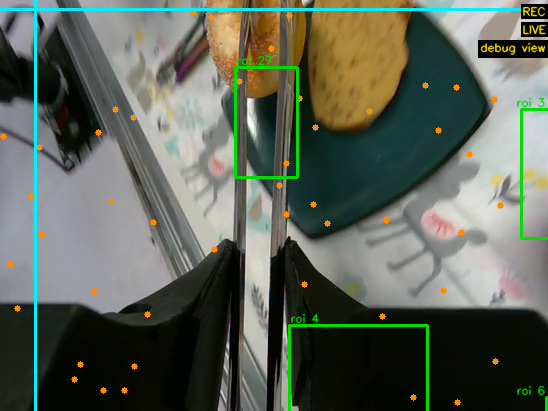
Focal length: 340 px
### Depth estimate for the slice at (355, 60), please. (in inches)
About 10.1 inches.

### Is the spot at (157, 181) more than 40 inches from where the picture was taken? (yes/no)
No.

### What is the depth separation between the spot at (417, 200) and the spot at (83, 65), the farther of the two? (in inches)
About 8.8 inches.

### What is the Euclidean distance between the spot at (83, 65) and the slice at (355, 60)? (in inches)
About 16.7 inches.

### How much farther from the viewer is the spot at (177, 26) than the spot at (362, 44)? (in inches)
About 5.6 inches.

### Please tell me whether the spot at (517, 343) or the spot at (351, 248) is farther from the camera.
The spot at (351, 248).

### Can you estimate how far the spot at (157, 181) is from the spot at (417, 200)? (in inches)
About 11.6 inches.

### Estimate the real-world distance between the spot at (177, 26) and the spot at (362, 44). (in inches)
About 9.9 inches.

